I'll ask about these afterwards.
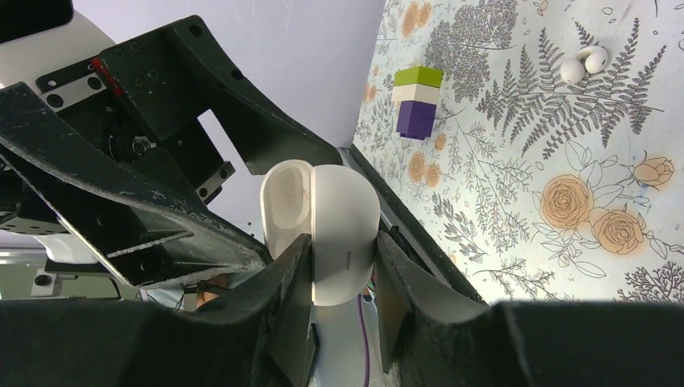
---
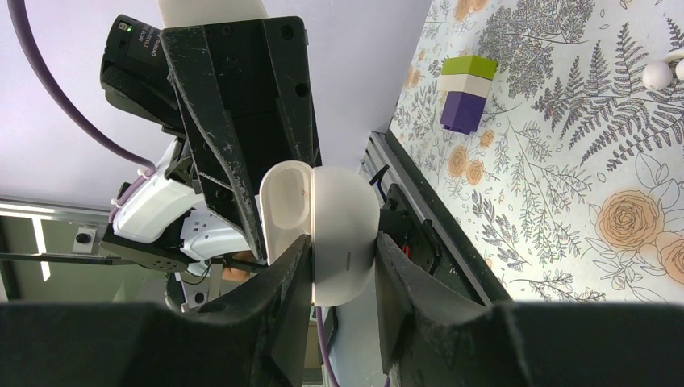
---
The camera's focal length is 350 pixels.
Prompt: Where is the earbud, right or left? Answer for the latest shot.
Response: right

